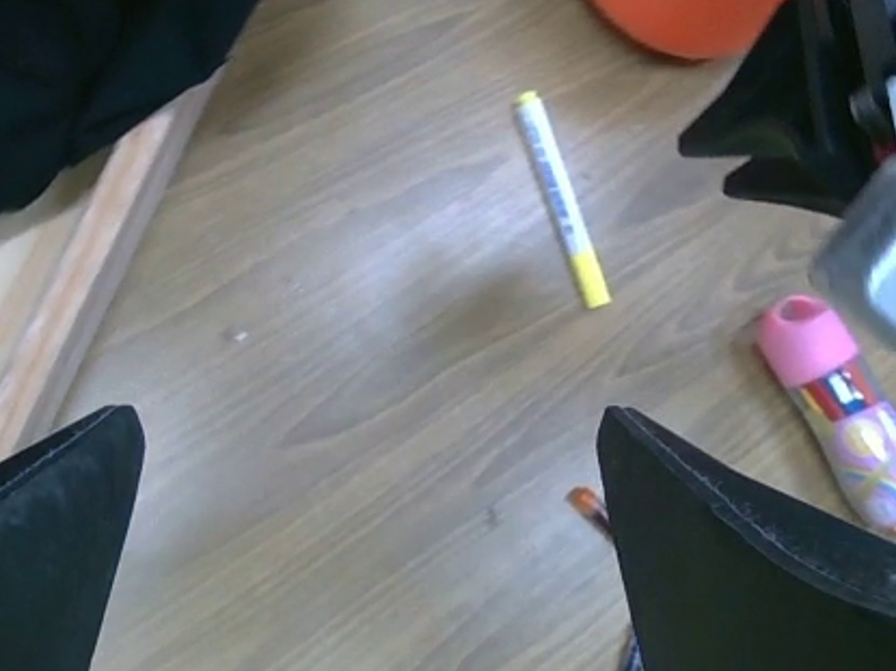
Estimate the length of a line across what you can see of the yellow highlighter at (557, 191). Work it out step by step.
Real size ≈ 12.2 cm
Endpoints: (523, 93), (597, 305)
Size in pixels = √((597 − 523)² + (305 − 93)²) = 225 px
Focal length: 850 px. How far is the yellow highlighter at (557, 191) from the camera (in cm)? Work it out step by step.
Distance = focal length × real size / size in pixels = 850 × 12.2 / 225 = 46.1 cm
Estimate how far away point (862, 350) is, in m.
0.485
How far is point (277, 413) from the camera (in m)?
0.400
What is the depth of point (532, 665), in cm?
40.3
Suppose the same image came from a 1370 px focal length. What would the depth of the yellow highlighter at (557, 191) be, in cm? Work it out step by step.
Distance = focal length × real size / size in pixels = 1370 × 12.2 / 225 = 74.3 cm
